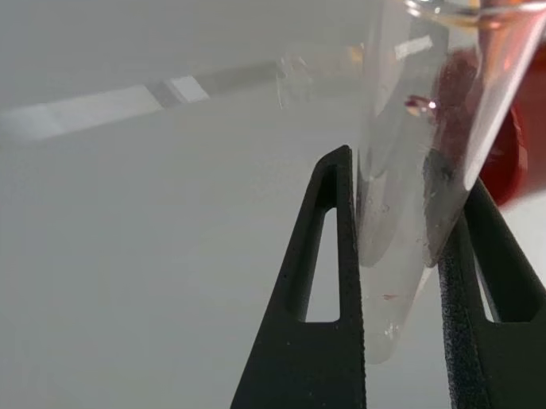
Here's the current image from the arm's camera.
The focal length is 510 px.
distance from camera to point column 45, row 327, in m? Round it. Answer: approx. 0.42 metres
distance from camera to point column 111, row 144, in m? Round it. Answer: approx. 0.40 metres
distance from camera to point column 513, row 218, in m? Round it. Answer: approx. 0.41 metres
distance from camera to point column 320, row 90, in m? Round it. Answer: approx. 0.41 metres
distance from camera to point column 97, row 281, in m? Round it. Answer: approx. 0.42 metres
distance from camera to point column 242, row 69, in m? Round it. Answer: approx. 0.40 metres
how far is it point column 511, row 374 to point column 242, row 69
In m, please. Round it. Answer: approx. 0.36 metres
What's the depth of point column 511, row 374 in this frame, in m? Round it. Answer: approx. 0.07 metres
